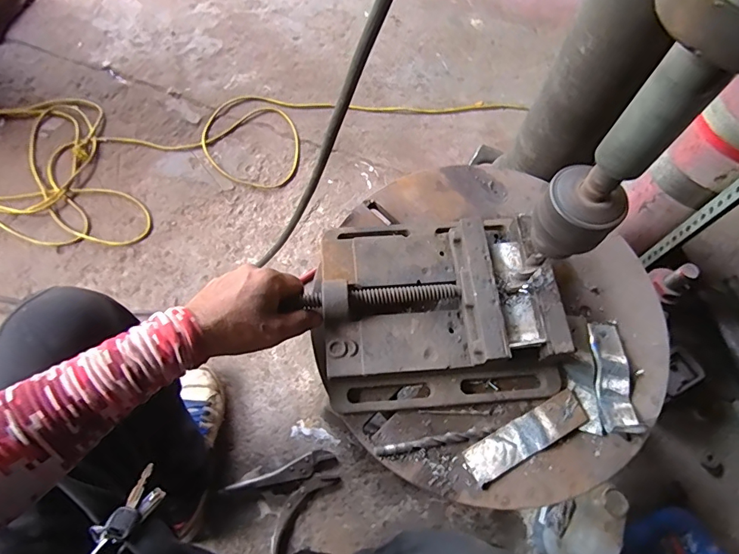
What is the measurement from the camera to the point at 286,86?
118.7cm

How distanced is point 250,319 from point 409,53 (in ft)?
3.562

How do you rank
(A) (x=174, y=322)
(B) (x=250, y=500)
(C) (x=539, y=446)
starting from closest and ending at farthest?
(A) (x=174, y=322), (C) (x=539, y=446), (B) (x=250, y=500)

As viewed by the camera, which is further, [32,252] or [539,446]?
[32,252]

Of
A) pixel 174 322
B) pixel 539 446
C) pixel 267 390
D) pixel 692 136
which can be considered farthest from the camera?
pixel 267 390

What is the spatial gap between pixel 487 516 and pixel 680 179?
660 millimetres

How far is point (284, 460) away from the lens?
0.808 metres

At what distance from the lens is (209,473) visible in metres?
0.671

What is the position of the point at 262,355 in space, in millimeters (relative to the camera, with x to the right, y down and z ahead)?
(-213, 156, 886)

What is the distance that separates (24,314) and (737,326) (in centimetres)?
119.5

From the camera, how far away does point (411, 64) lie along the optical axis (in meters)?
1.212

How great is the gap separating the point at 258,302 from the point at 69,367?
0.494 feet

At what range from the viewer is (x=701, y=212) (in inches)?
28.64

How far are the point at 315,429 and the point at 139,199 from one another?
655 mm

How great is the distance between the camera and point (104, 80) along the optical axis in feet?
3.786

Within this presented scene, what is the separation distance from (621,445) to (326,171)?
2.722ft

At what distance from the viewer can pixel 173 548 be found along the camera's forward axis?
0.409 meters

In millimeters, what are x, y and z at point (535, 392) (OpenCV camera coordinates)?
(170, 118, 457)

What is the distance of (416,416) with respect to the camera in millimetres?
449

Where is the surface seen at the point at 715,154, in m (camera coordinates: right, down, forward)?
(0.532, -0.188, 0.685)

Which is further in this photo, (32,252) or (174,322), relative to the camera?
(32,252)

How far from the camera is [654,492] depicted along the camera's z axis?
2.570ft

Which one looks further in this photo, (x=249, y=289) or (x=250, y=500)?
(x=250, y=500)
